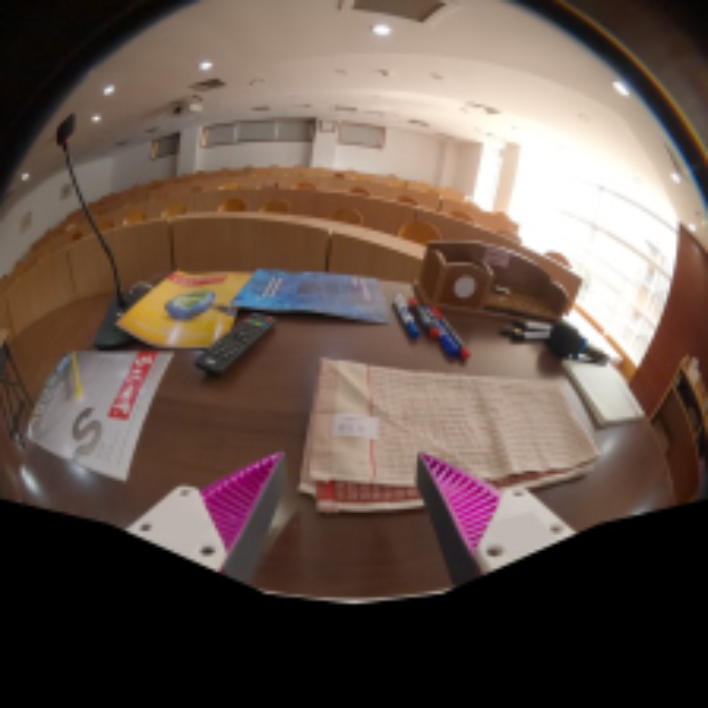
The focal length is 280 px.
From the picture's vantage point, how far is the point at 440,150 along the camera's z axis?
536.9 centimetres

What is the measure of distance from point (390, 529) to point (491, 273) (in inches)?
20.32

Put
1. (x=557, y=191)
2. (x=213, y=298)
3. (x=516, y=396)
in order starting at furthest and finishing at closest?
(x=557, y=191)
(x=213, y=298)
(x=516, y=396)

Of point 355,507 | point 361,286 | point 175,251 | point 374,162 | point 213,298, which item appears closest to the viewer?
point 355,507

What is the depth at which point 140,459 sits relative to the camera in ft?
0.672

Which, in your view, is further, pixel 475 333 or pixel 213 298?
pixel 475 333

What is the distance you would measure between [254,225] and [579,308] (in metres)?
4.988

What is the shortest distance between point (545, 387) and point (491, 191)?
21.255 ft

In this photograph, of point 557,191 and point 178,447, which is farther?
point 557,191

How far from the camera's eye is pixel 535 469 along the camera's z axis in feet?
0.795

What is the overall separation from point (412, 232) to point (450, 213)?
1242 millimetres

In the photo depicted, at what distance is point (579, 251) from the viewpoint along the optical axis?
329.9 cm

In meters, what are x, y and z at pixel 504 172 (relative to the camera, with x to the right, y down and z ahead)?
(3.086, -3.724, 4.120)

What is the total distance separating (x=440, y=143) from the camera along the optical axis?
5256 mm

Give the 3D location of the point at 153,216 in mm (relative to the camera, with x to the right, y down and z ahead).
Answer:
(-2840, -1926, 2726)

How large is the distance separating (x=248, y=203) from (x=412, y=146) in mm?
4936

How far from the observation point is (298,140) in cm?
514.1

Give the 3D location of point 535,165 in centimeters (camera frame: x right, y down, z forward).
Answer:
(349.5, -360.3, 343.1)

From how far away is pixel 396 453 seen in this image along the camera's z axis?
25.3 centimetres

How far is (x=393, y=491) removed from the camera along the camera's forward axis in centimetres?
22.4

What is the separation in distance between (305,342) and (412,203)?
3479mm

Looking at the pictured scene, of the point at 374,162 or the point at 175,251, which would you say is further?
the point at 374,162

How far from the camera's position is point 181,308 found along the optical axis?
1.394ft
